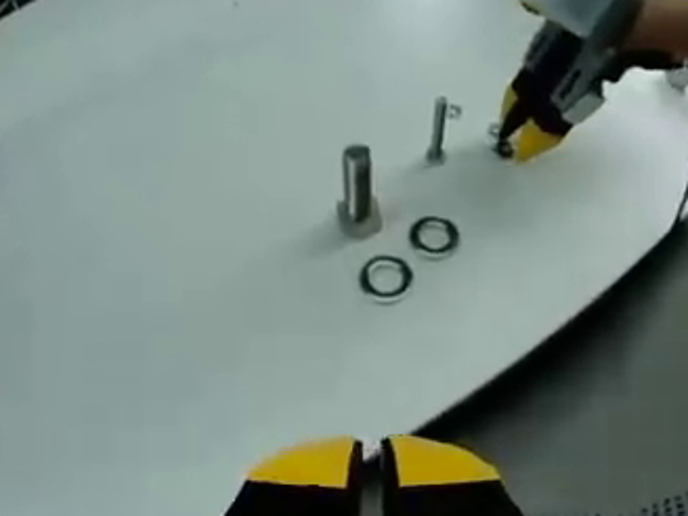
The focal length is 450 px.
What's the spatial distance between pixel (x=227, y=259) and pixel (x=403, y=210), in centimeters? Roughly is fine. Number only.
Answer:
14
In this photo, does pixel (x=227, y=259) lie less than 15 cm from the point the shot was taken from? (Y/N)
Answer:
N
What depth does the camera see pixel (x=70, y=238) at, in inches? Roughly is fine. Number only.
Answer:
13
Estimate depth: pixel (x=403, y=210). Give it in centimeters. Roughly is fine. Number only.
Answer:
33
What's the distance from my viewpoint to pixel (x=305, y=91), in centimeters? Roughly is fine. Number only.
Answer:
43
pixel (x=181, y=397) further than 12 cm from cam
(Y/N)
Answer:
Y
